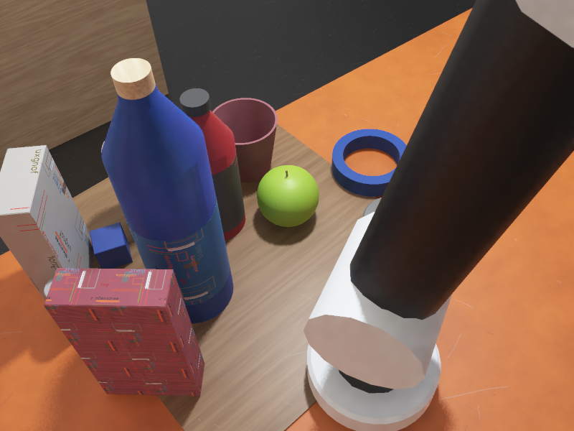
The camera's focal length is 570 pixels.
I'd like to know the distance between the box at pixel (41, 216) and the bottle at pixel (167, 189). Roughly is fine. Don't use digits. six inches
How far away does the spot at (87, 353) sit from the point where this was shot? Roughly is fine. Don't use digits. twenty inches
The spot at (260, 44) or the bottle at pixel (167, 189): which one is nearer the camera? the bottle at pixel (167, 189)
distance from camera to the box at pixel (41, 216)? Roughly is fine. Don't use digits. twenty-two inches
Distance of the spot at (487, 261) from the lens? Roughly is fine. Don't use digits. twenty-seven inches
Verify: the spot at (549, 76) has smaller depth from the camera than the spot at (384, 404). yes
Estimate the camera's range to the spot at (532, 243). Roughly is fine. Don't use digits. twenty-seven inches
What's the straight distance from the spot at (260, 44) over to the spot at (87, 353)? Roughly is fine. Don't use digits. eighty-one inches
